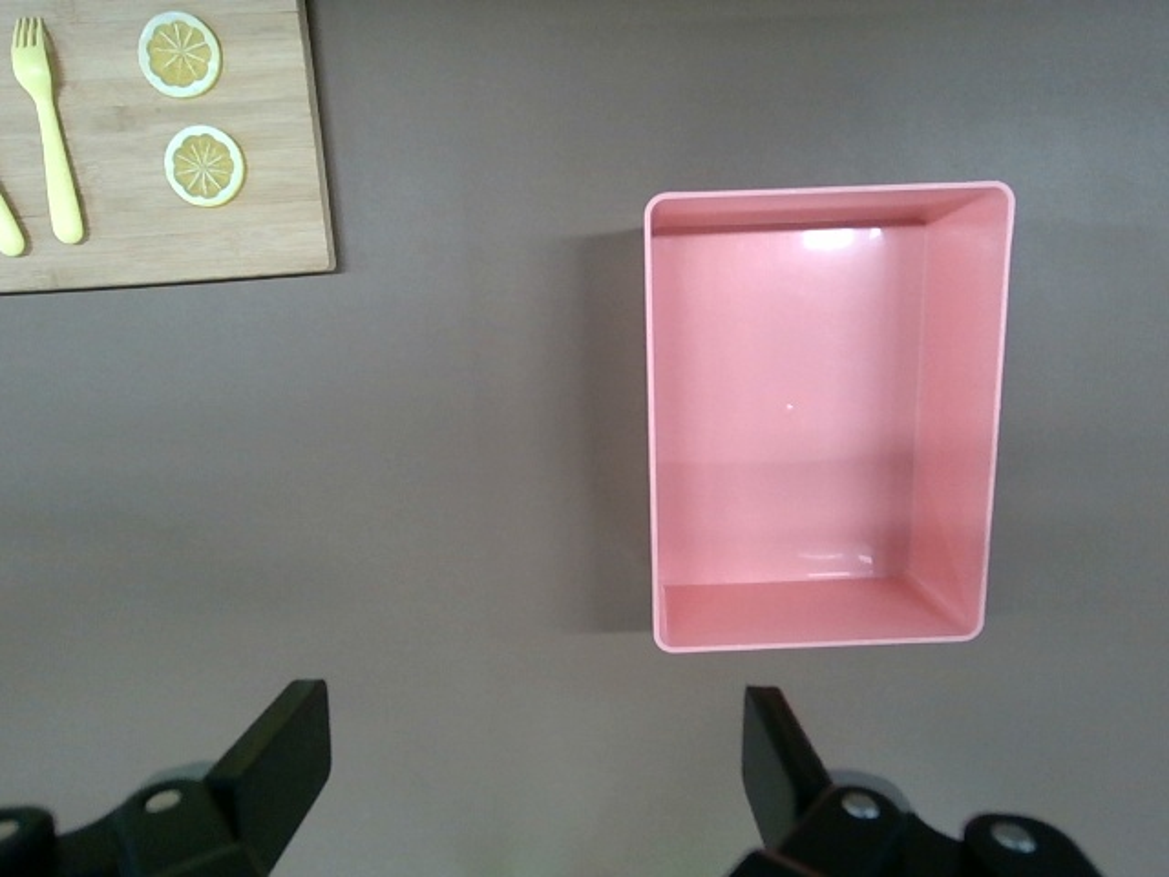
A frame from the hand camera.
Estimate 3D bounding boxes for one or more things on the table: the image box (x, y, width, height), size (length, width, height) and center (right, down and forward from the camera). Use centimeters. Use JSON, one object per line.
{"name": "pink plastic bin", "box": [645, 183, 369, 469], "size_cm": [32.6, 23.8, 8.9], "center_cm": [17.2, -1.5, 53.8]}

